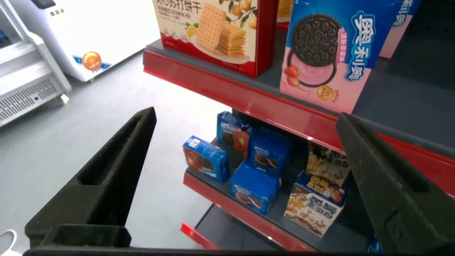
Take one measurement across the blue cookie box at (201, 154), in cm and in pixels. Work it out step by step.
Actual size ≈ 14.1 cm
Edges: (184, 145), (228, 169)
Apparent size = sqrt((228 - 184)^2 + (169 - 145)^2) = 50 px
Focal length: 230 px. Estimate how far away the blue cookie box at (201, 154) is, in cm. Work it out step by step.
Depth = focal length * actual size / apparent size = 230 * 14.1 / 50 = 64.9 cm
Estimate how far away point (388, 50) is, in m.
0.348
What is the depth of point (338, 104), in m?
0.271
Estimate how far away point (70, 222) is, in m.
0.069
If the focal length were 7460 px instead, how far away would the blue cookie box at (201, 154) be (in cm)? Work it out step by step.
Depth = focal length * actual size / apparent size = 7460 * 14.1 / 50 = 2103.7 cm
